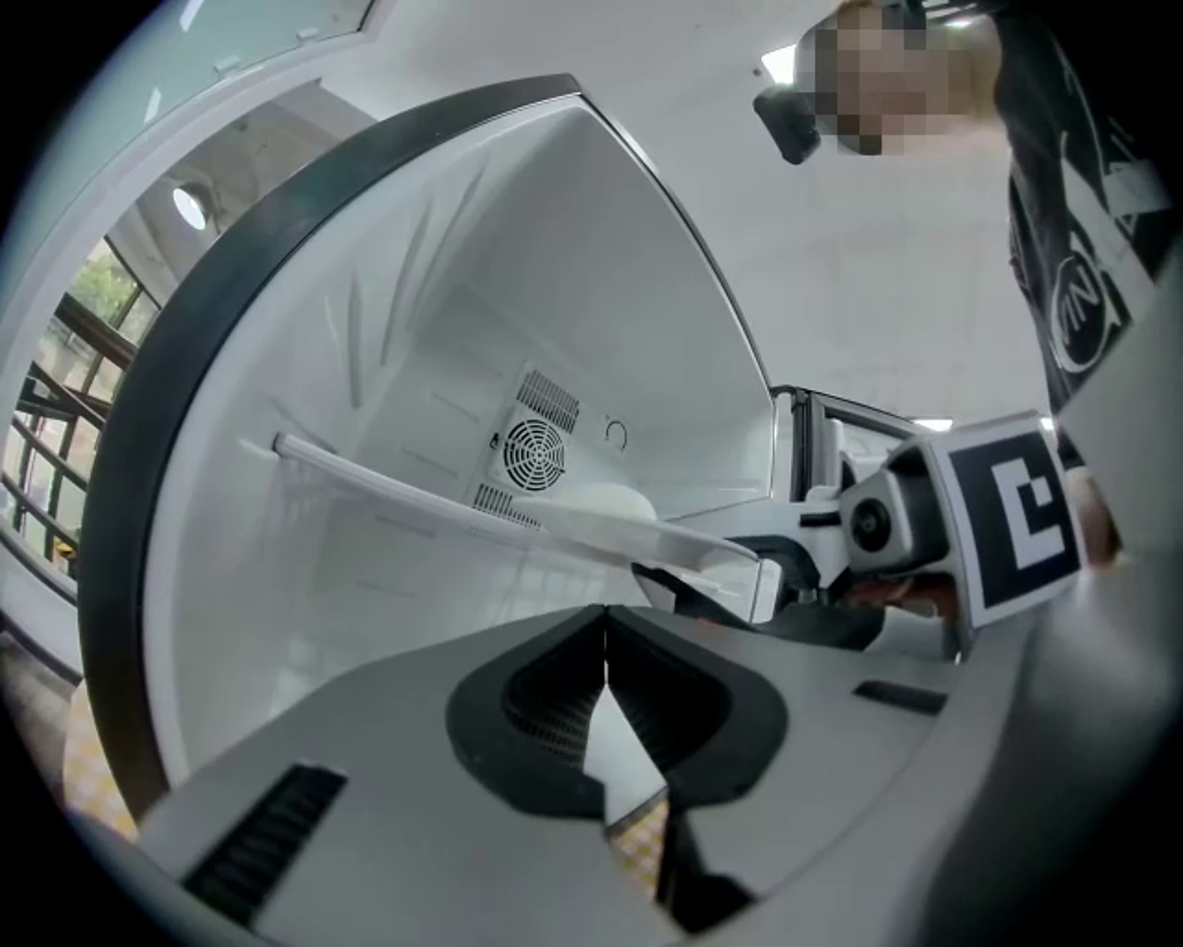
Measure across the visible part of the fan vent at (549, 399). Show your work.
True span ≈ 8.0 cm
Edge pixels: (523, 382), (576, 417)
Span in the image = √((576 − 523)² + (417 − 382)²) = 64 px
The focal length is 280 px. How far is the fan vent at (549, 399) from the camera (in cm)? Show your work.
Distance from the camera = focal length × true span ÷ span in the image = 280 × 8.0 ÷ 64 = 35.0 cm
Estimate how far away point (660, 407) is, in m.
0.382
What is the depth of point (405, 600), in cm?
21.5
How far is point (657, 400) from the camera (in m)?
0.370
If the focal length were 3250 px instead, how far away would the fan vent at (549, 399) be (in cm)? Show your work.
Distance from the camera = focal length × true span ÷ span in the image = 3250 × 8.0 ÷ 64 = 406.2 cm
